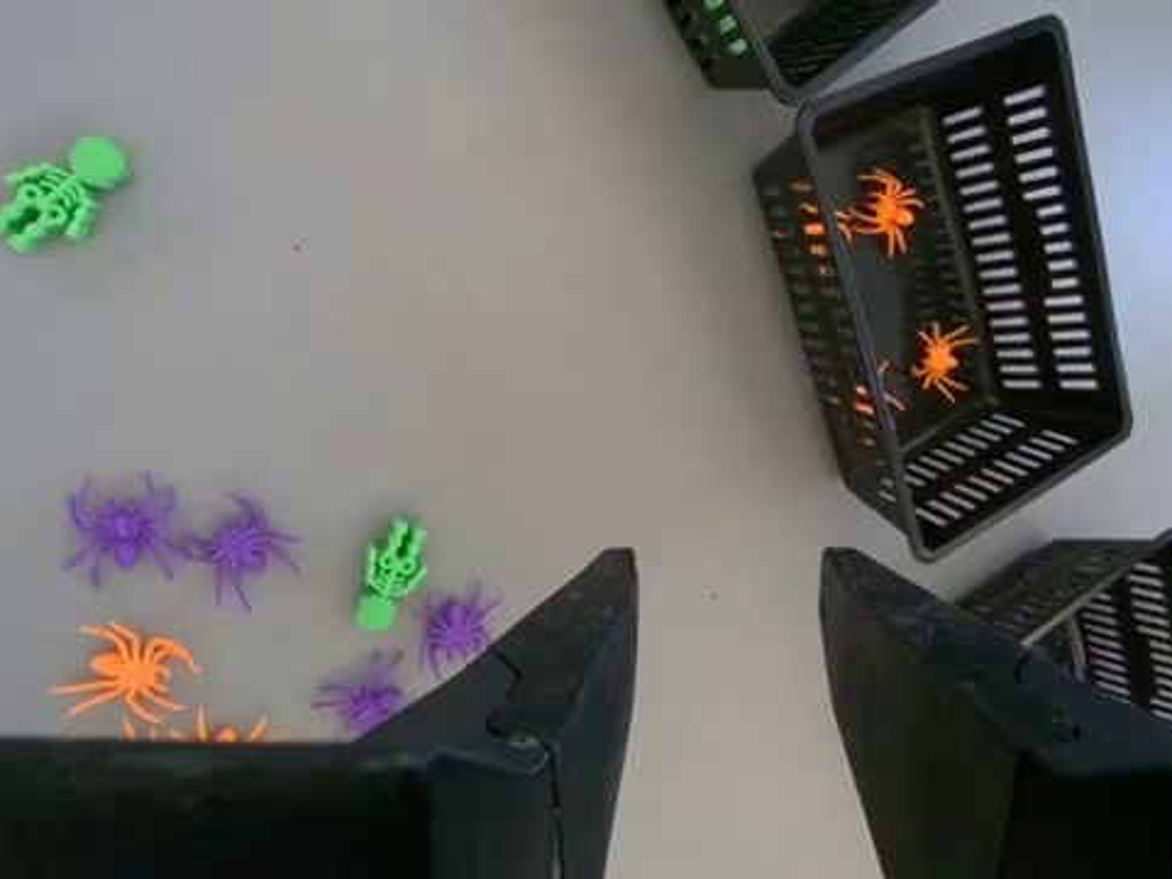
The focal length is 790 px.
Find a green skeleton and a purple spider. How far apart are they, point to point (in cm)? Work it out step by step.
Green skeleton: at (50, 206), depth ≈ 20.3 cm
Purple spider: at (120, 533), depth ≈ 22.4 cm
Difference in the image plane ≈ 8.7 cm
Depth difference = 22.4 − 20.3 = 2.1 cm
Total distance = √(difference in the image plane² + depth difference²) = √(8.7² + 2.1²) = 8.9 cm
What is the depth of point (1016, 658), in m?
0.071
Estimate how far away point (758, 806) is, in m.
0.334
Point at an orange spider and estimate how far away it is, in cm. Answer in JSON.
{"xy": [130, 670], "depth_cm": 23.0}
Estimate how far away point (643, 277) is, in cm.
27.7
